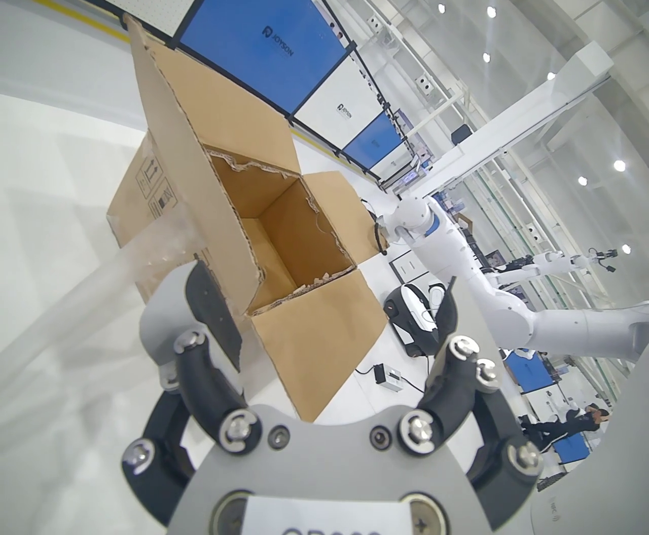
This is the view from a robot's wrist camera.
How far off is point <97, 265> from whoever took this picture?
29.3 centimetres.
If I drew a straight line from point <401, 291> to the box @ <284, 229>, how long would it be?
195.1 centimetres.
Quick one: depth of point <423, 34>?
537.0 centimetres.
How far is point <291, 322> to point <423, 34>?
789.6 centimetres.
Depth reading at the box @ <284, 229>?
53.6 centimetres.
